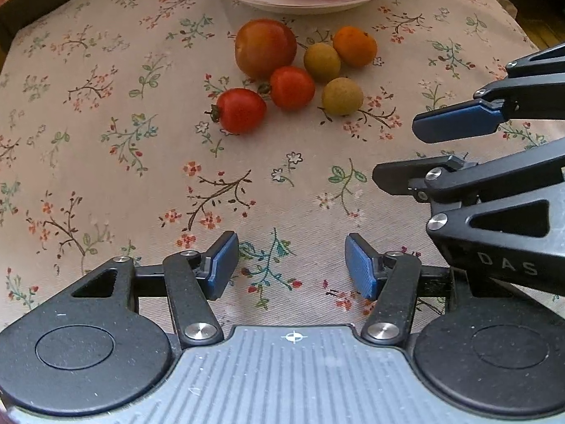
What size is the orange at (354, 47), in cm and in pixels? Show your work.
Real size ~ 3.3 cm
Edges: (334, 34), (373, 60)
Apparent size = sqrt((373 - 334)**2 + (60 - 34)**2) = 47 px
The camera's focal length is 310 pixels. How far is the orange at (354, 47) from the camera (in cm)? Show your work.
Distance from the camera = focal length * real size / apparent size = 310 * 3.3 / 47 = 21.8 cm
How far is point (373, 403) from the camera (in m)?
0.037
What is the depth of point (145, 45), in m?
0.236
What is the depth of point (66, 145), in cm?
19.5
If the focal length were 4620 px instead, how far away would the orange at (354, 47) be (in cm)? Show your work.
Distance from the camera = focal length * real size / apparent size = 4620 * 3.3 / 47 = 324.4 cm
